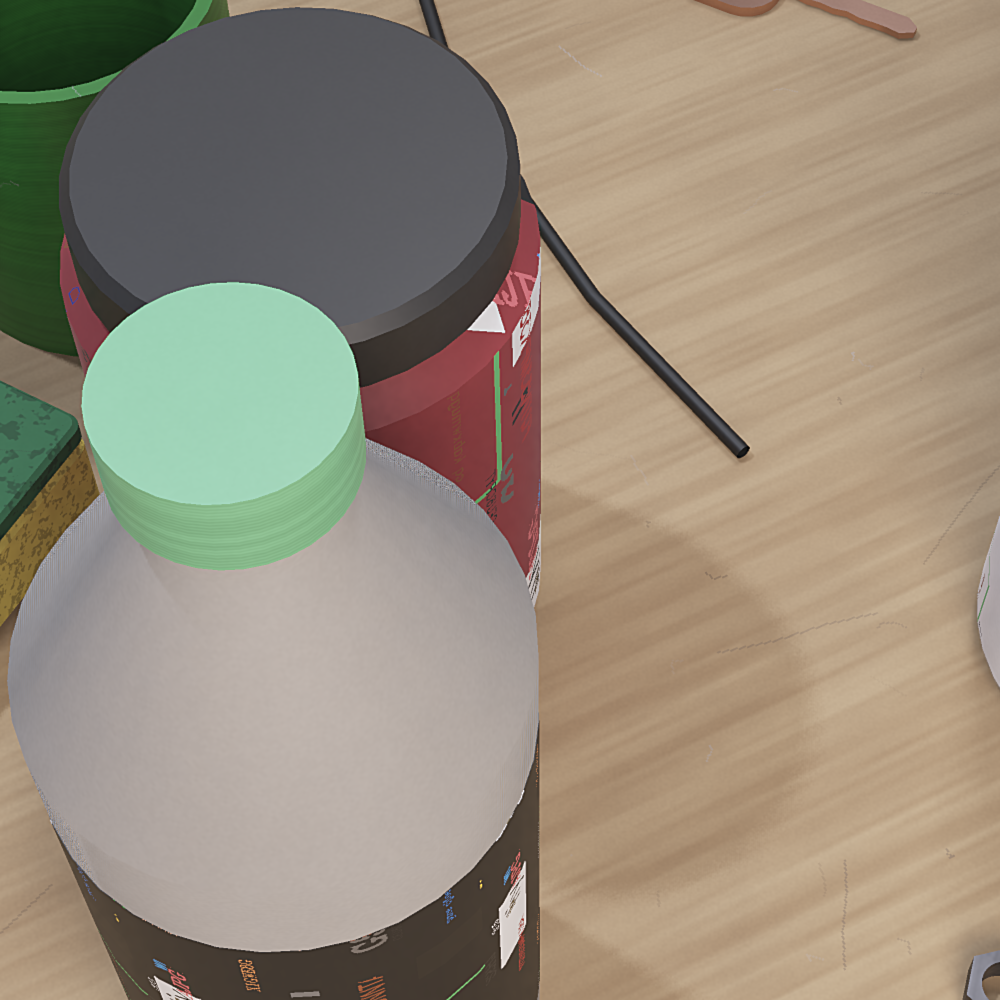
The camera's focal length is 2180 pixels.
### So how far away from us is point (322, 107) in this picture?
a. 4.2 centimeters b. 17.0 centimeters c. 34.3 centimeters d. 8.5 centimeters
c. 34.3 centimeters

### What's the distance from my viewpoint to the bottle at (281, 681)?
a. 101.3 centimeters b. 50.5 centimeters c. 12.5 centimeters d. 25.1 centimeters
d. 25.1 centimeters

### Distance of point (359, 519) from camera < 30 centimeters?
a. Yes b. No
a. Yes

### Need the farther of point (183, 28) and point (63, 758) from the camera.
a. point (183, 28) b. point (63, 758)
a. point (183, 28)

### depth check: point (955, 164) beyond point (211, 766)?
a. No b. Yes
b. Yes

### Please compute the straight-line distance between the bottle at (281, 681) and point (183, 28).
a. 127.7 centimeters b. 37.5 centimeters c. 20.3 centimeters d. 69.2 centimeters
c. 20.3 centimeters

